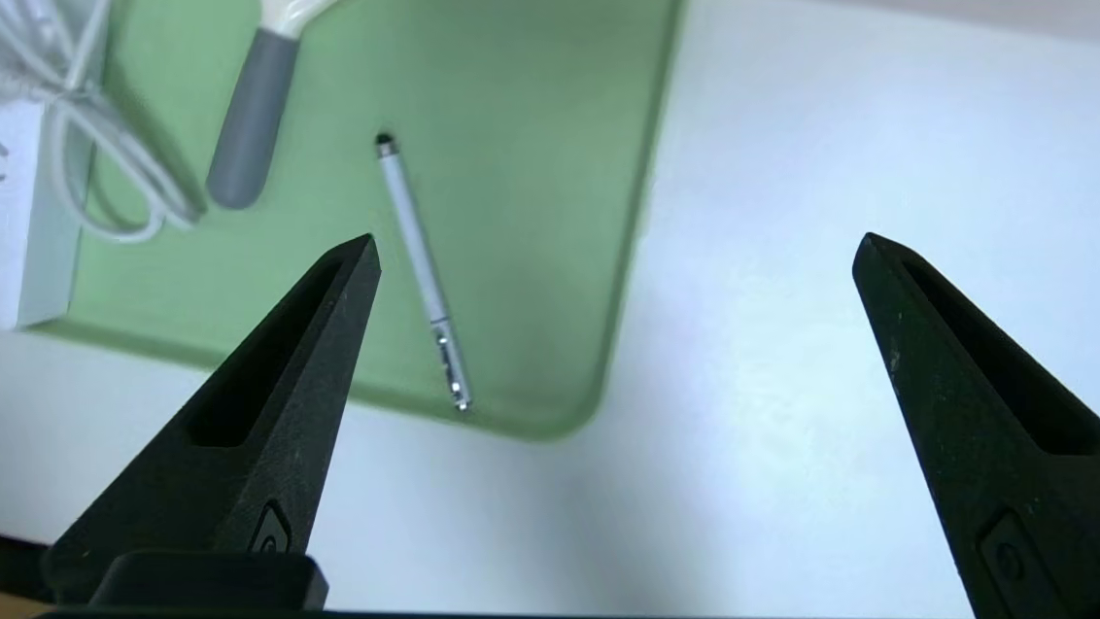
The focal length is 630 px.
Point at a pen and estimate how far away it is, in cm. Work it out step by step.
Pixel: (388, 150)
Edges: (382, 134), (467, 410)
Size in the image = √((467 - 382)² + (410 - 134)²) = 289 px
True size ≈ 14.3 cm
Depth = focal length · true size / size in the image = 630 · 14.3 / 289 = 31.2 cm
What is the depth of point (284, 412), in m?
0.077
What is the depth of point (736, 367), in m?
0.310
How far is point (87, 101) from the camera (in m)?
0.280
